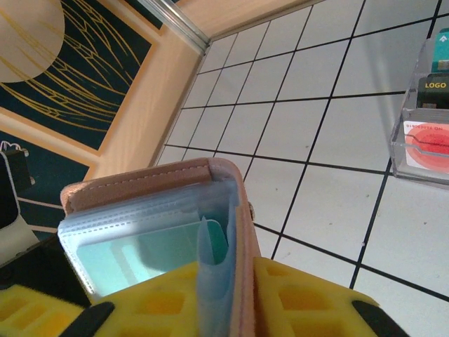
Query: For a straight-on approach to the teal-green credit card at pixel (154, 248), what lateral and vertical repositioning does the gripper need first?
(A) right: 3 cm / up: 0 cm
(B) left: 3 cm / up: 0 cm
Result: (B)
